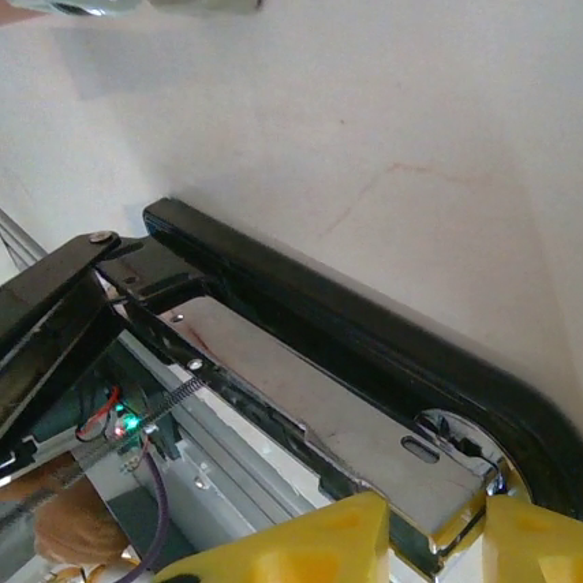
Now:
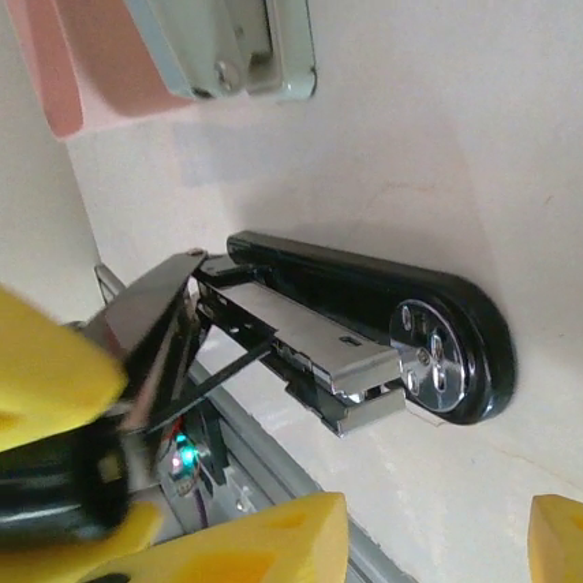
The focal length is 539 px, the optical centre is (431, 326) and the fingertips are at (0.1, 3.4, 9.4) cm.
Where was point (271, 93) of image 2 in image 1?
[189, 4]
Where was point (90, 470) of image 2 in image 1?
out of view
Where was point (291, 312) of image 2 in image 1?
[275, 359]
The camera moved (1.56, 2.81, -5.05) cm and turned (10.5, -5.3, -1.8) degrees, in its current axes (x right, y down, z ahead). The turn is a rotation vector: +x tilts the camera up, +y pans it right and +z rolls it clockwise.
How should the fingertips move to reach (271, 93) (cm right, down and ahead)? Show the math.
In image 1: (189, 4)
Lens distortion: small
Without the rotation = (189, 4) rotated by (-10.5, 5.3, 1.8) degrees = (272, 128)
Parallax in y = 128 − 93 = 35 px
Pixels from centre = 128 − 326 = -198 px
Depth = (focal length × move down − pixels from centre × move ahead) / parallax = (539 × 2.81 − (-198) × (-5.05)) / 35 = (1514.59 − 999.9) / 35 = 514.69 / 35 = 14.7 cm
Right of the camera = (x − centre x) × depth / focal length = (271 − 431) × 14.7 / 539 = -4.4 cm
Down from the camera = (y − centre y) × depth / focal length = (93 − 326) × 14.7 / 539 = -6.4 cm
Offset = (right, down, depth) − fingertips = (-4.4, -6.4, 14.7) − (0.1, 3.4, 9.4) = (-4.5, -9.8, 5.3) cm
If I closed now, would that point be between the fingertips? no
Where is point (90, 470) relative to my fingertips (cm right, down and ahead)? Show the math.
In image 1: out of view, so can't triangulate
Estimated depth ≈ 8.6 cm
Right of the camera = (x − centre x) × depth / focal length = (90 − 431) × 8.6 / 539 = -5.4 cm
Down from the camera = (y − centre y) × depth / focal length = (470 − 326) × 8.6 / 539 = 2.3 cm
Offset = (right, down, depth) − fingertips = (-5.4, 2.3, 8.6) − (0.1, 3.4, 9.4) = (-5.5, -1.1, -0.8) cm
If I closed now, would that point be between the fingertips? no
